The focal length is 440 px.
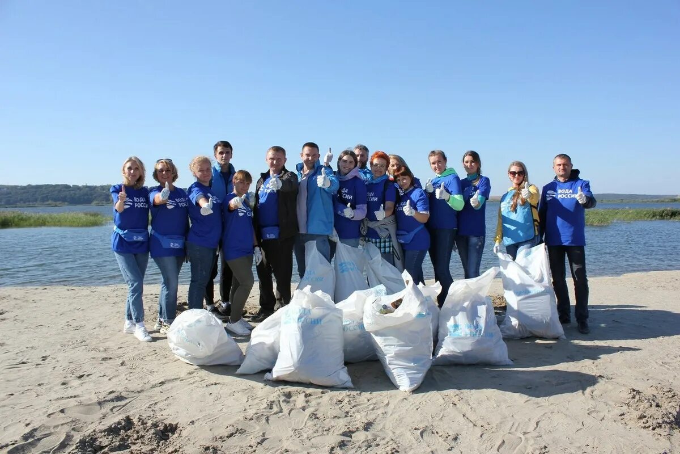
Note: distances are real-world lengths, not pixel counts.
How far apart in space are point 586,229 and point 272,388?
80.7ft

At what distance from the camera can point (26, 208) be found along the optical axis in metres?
65.1

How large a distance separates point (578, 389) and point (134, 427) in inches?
112

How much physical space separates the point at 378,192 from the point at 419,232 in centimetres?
59

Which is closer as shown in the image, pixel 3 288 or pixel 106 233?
pixel 3 288

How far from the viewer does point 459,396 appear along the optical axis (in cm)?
291

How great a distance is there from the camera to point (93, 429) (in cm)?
249

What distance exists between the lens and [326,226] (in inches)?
176

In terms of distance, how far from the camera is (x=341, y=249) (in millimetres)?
4465

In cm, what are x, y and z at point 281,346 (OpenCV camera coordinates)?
(-41, 84, 312)

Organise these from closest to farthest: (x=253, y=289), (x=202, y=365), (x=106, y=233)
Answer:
(x=202, y=365) → (x=253, y=289) → (x=106, y=233)

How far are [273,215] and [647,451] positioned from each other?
3439 mm

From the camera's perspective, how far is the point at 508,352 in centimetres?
372

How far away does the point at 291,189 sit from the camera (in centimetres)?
445

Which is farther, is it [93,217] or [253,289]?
[93,217]

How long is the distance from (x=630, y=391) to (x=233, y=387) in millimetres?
2644

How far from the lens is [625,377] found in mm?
3234

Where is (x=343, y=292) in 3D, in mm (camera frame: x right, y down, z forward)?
(36, 643, 4352)

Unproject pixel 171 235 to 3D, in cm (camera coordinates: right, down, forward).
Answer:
(-160, 8, 421)

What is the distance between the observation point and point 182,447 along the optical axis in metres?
2.33

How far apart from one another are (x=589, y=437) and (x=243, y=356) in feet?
7.80

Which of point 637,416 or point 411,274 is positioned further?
point 411,274

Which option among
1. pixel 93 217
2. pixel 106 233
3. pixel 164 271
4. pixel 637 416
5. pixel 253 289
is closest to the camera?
pixel 637 416
